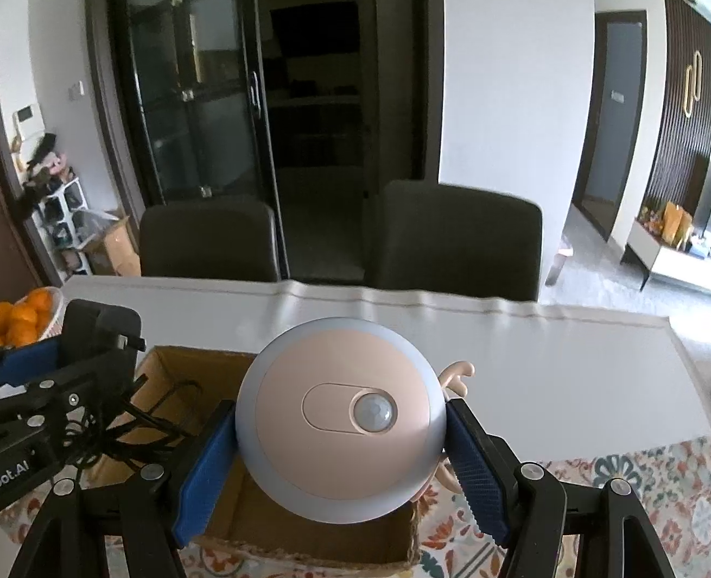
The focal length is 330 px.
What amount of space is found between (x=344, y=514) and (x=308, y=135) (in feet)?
10.816

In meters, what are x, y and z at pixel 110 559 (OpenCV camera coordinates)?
(-0.275, 0.298, 0.201)

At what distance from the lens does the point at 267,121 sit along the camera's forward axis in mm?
1294

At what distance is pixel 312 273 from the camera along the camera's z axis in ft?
5.978

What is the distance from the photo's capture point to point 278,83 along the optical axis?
267.7 cm

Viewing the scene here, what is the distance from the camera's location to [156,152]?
140.2 cm

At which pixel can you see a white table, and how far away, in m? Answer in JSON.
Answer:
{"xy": [554, 366], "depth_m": 0.428}

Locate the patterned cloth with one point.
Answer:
(682,515)

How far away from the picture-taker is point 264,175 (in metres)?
1.446

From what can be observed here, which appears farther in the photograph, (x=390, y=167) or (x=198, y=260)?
(x=390, y=167)

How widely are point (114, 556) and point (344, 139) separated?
324.0 centimetres

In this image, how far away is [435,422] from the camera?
97 mm

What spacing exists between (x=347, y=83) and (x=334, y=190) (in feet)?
3.489

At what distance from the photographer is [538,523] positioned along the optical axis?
5.0cm

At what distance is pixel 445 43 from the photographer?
3.016 feet

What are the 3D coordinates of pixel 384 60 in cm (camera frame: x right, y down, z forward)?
(13.2, -97.3, 117.5)

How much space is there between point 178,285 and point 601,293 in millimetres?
2285

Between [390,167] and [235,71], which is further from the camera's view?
[390,167]

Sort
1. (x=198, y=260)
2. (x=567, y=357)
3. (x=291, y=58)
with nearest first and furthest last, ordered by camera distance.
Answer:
(x=567, y=357)
(x=198, y=260)
(x=291, y=58)
